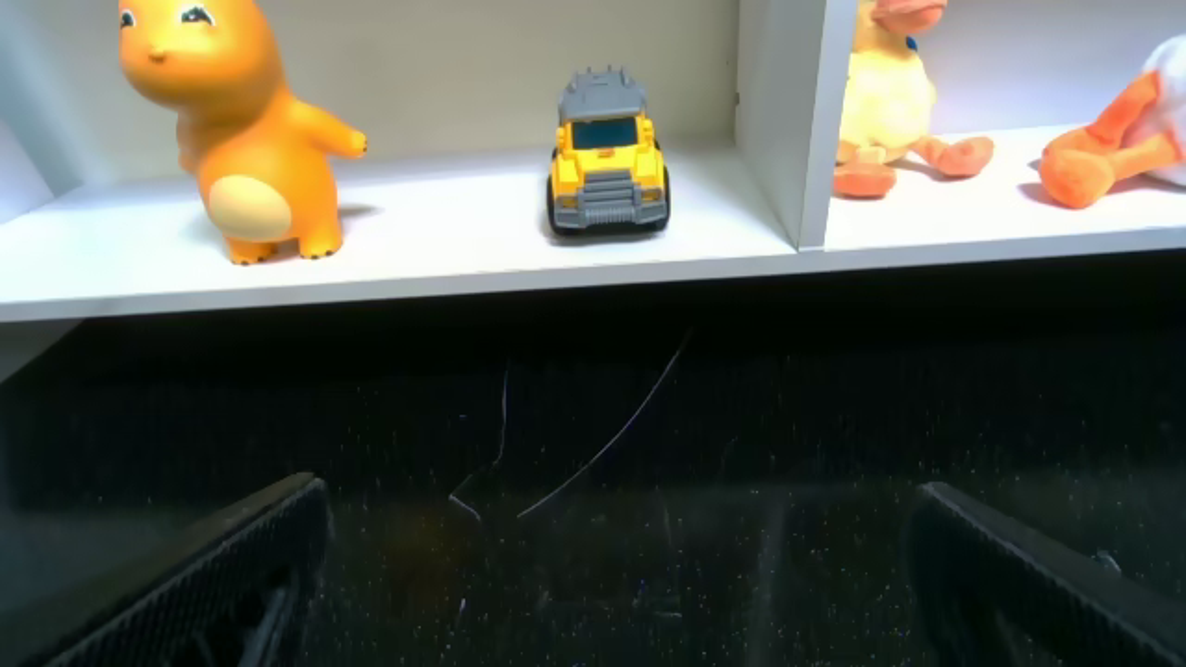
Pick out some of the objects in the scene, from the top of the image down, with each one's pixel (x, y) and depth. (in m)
- yellow plush duck: [890, 97]; 0.319 m
- orange dinosaur figurine: [1144, 132]; 0.285 m
- orange dinosaur figurine: [256, 152]; 0.289 m
- yellow toy truck: [608, 169]; 0.286 m

